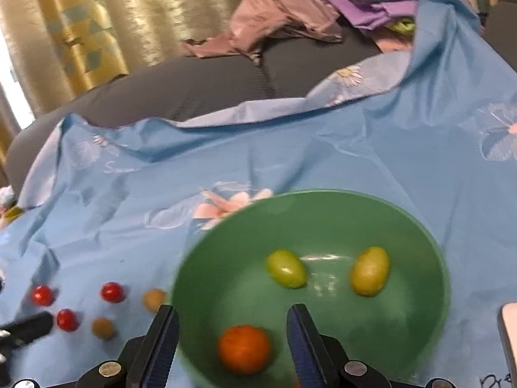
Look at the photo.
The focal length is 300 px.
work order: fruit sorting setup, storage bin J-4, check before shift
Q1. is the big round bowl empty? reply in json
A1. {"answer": "no"}

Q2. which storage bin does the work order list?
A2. bin J-4

Q3. To pick up the orange fruit located at x=244, y=349, how wide is it across (cm)?
A3. 4.3

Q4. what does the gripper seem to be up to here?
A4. sorting fruit with a bowl

Q5. What's the camera depth reading for the green bowl located at x=308, y=285 (cm)?
A5. 28.4

Q6. Say the depth of the blue flowered cloth located at x=408, y=143. Answer in cm.
A6. 44.5

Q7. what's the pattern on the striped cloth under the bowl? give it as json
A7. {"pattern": "flowers", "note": "the cloth isn't striped, it has a floral print"}

